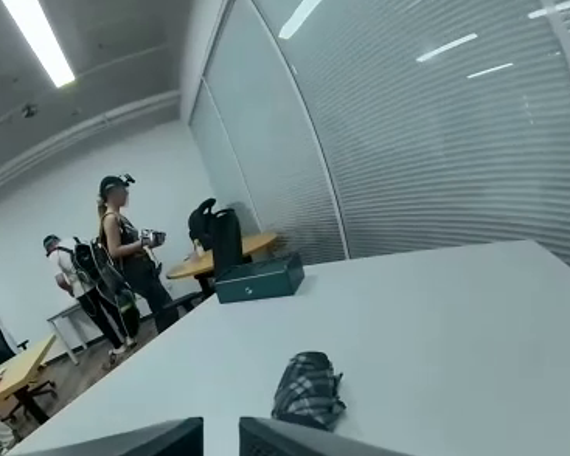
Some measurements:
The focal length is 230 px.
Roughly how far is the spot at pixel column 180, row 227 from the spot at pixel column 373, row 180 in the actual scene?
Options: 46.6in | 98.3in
98.3in
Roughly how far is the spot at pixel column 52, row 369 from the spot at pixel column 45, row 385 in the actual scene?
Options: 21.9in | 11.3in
21.9in
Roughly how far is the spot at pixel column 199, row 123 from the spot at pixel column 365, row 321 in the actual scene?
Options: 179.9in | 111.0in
111.0in
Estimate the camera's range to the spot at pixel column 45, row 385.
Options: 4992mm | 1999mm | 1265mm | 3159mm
1265mm
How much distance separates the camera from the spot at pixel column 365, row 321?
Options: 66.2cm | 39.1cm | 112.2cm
39.1cm
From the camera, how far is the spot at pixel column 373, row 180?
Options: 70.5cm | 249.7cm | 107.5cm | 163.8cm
107.5cm
